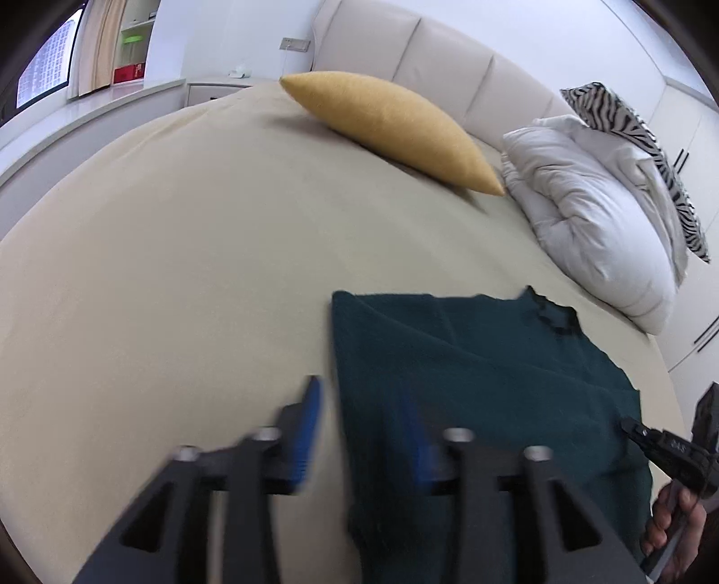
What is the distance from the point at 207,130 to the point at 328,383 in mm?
385

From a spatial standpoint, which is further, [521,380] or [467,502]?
[521,380]

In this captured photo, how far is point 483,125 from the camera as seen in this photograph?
44.36 inches

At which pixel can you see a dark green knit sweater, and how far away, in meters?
[472, 382], 0.170 meters

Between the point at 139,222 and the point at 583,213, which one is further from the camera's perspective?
the point at 583,213

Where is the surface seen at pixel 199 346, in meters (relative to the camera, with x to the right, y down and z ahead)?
(-0.085, 0.020, 0.126)

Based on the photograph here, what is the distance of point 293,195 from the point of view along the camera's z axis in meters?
0.239

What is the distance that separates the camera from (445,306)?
21.0 cm

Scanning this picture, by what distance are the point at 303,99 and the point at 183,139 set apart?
18.7cm

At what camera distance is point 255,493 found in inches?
2.05

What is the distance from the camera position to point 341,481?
4.38 inches

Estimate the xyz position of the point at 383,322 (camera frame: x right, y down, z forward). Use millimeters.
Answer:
(14, 9, 172)

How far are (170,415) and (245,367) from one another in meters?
0.048

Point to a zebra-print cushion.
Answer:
[629, 134]

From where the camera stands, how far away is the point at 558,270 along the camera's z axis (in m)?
0.391

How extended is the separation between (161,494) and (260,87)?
904 millimetres

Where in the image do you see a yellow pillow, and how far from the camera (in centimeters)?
(391, 130), 35.2 centimeters

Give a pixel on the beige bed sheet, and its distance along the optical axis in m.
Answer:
(180, 269), 0.148 m

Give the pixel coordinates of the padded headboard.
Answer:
(405, 41)

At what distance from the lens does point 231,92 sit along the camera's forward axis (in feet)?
2.866

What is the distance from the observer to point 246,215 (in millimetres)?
200

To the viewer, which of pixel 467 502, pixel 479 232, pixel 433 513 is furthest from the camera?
pixel 479 232

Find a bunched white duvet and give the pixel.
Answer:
(594,215)
